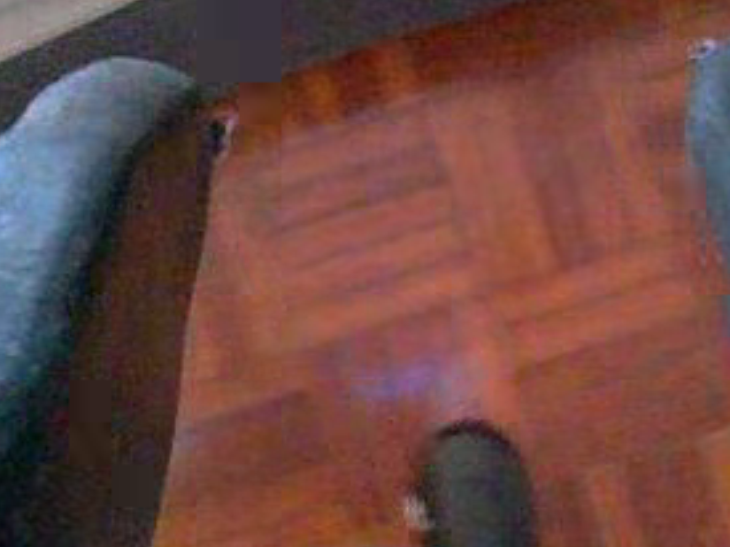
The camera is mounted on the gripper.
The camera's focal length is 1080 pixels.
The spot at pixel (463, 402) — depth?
~0.672 metres.
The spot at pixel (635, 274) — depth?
~0.655 metres.
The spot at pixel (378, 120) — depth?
~0.666 metres.
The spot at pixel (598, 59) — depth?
~0.651 metres.
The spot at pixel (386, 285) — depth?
~0.674 metres.
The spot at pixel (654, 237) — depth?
~0.653 metres.
